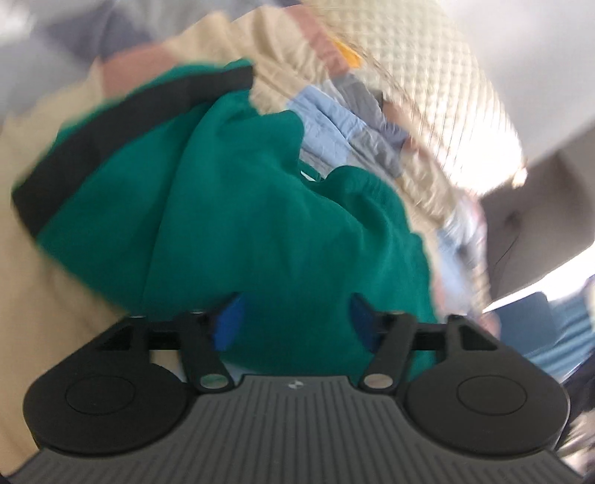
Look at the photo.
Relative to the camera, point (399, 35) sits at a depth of 75 cm.
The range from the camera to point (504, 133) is 97 cm.
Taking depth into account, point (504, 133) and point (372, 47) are 73 cm apart.
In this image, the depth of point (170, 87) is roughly 18 cm.
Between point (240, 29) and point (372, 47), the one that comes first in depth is point (240, 29).
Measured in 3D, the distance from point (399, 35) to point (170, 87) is 93 cm.
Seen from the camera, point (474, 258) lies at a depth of 89 cm.
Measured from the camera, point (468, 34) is 77 cm away.
